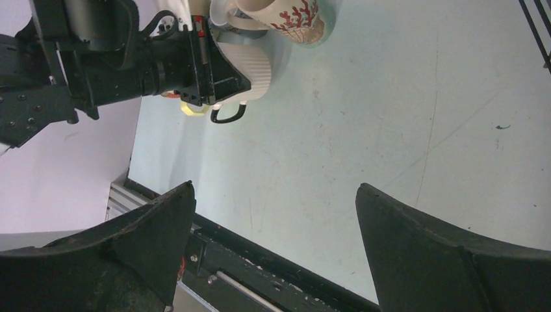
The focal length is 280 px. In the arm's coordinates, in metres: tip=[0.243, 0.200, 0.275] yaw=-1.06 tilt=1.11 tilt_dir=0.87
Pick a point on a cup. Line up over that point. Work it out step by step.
Cup: pixel (293, 16)
Where the gripper would land: (393, 185)
Offset right in the image: about -0.087 m
Offset up in the image: about 0.211 m
Image right, in the arm's axes = (cos(yaw), sin(yaw)) = (cos(-1.06), sin(-1.06)) = (0.489, -0.872)
Image up, in the arm's axes = (-sin(yaw), cos(yaw)) = (0.872, 0.489)
Move = offset right * image right + offset up * image up = -0.087 * (0.489, -0.872) + 0.211 * (0.872, 0.489) = (0.141, 0.179) m
New position = tip + move = (0.243, 0.200) + (0.141, 0.179) = (0.384, 0.379) m
Distance to move = sqrt(0.141^2 + 0.179^2) = 0.228 m
Lined up before moving (within 0.02 m)? 0.228 >= 0.02, so no
